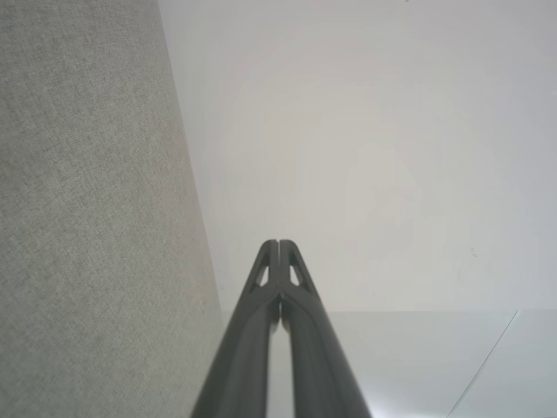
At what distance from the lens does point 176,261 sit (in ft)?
1.08

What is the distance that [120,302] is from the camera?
216mm

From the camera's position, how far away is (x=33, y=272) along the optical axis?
0.483ft

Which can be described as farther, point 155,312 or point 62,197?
point 155,312

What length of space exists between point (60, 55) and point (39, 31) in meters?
0.02

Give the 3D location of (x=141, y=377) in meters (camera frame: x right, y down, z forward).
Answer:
(-0.120, 0.148, 0.242)

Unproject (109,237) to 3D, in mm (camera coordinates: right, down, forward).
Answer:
(-123, 21, 207)

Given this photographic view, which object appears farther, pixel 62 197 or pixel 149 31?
pixel 149 31

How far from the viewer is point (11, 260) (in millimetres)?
136

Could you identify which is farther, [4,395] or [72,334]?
[72,334]

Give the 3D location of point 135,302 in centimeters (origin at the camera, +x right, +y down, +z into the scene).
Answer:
(-12.1, 8.0, 23.8)

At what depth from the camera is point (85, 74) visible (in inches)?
7.57

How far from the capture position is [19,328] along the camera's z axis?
13.9 centimetres

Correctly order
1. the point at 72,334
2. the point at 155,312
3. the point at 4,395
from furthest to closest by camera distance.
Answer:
the point at 155,312
the point at 72,334
the point at 4,395

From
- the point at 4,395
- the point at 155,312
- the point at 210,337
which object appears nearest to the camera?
the point at 4,395

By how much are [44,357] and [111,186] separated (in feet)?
0.39

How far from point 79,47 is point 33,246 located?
0.13 m

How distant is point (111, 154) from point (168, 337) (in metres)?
0.19

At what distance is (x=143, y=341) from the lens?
24.7cm

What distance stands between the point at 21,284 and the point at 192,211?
0.27 meters

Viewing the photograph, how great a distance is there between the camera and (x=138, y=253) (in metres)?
0.24

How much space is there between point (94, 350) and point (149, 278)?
0.08 meters

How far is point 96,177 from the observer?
0.646 feet
